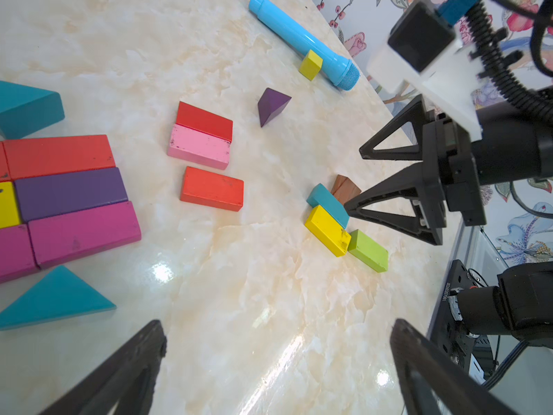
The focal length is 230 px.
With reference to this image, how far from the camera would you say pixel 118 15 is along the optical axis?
0.872ft

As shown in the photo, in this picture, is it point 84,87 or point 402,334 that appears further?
point 84,87

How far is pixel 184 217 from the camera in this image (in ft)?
0.729

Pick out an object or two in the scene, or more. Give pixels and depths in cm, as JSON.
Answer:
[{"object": "teal wedge", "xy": [8, 103], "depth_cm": 15.9}, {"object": "orange brick", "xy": [212, 189], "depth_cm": 22.8}, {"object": "pink brick", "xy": [200, 147], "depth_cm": 24.1}, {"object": "red brick", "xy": [205, 121], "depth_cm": 25.5}]

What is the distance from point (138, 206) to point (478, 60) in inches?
10.70

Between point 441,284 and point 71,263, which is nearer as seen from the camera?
point 71,263

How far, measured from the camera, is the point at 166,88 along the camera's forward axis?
26.4 centimetres

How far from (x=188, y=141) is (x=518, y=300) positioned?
44.2 cm

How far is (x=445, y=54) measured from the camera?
13.9 cm

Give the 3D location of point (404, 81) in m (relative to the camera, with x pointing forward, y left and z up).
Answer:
(0.154, -0.086, 0.079)

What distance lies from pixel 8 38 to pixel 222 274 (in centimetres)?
26.7

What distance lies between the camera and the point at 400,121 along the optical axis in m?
0.227

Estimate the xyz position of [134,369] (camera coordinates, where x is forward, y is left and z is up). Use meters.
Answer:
(0.078, 0.047, -0.050)

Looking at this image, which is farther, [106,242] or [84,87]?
[84,87]

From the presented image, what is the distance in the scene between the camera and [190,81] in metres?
0.285

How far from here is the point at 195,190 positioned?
0.722ft

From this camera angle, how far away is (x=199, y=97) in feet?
0.926

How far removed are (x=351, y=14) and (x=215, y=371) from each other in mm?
744
